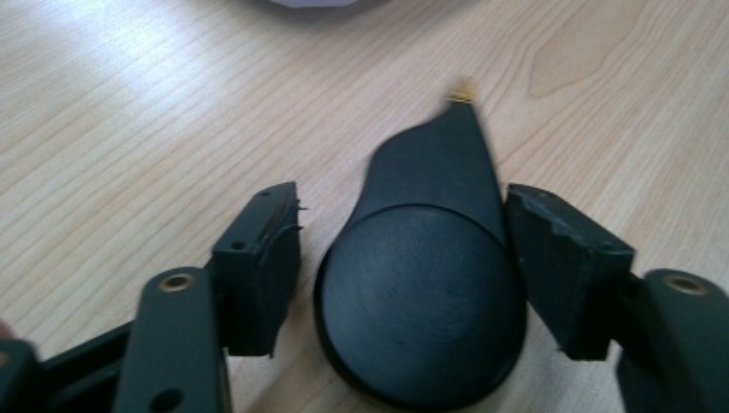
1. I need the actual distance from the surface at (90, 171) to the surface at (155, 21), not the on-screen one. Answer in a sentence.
My estimate is 75 millimetres.
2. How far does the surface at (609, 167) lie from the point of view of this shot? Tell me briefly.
Estimated at 119 millimetres.
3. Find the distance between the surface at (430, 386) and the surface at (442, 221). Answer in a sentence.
It's about 36 millimetres.
